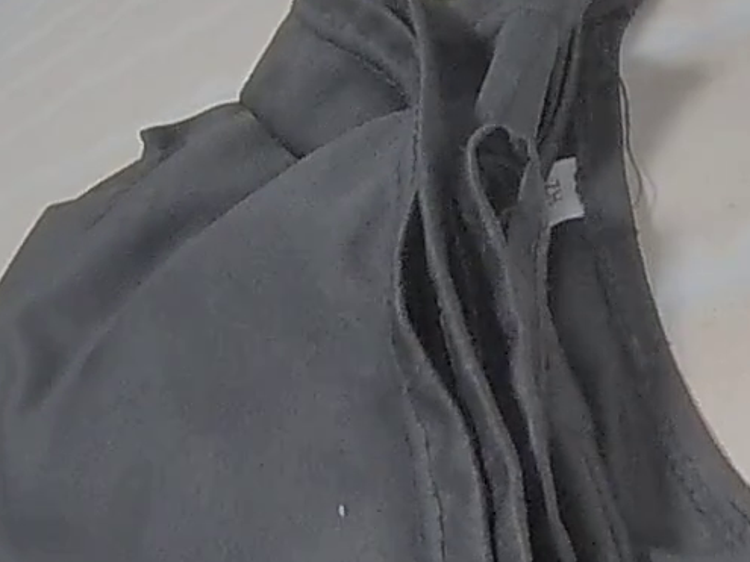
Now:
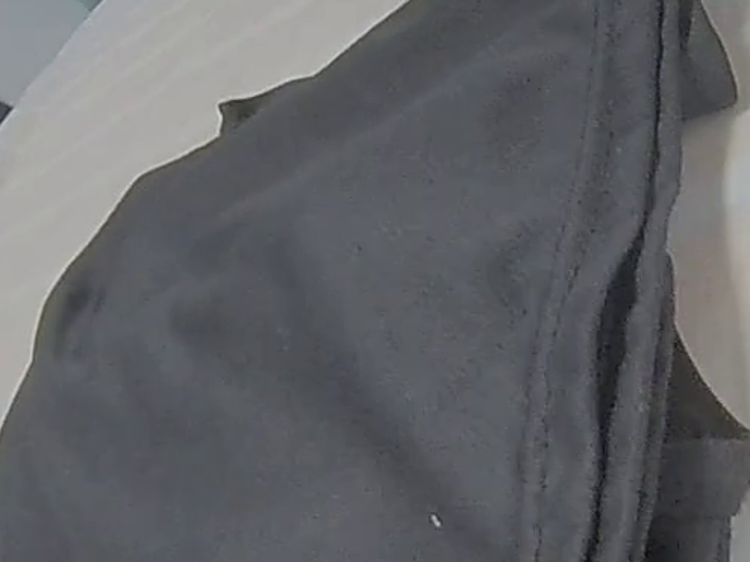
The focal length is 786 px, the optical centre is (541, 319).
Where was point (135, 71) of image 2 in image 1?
[34, 80]
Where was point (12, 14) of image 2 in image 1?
out of view
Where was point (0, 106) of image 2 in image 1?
out of view
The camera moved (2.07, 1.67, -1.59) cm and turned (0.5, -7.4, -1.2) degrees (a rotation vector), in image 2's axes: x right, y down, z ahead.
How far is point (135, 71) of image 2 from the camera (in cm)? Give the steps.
Same point in image 1: (34, 80)
Lens distortion: too large to triangulate
Estimated depth ≈ 56.9 cm
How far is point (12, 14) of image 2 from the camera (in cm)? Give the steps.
Same point in image 1: out of view, so can't triangulate
Estimated depth ≈ 212.6 cm
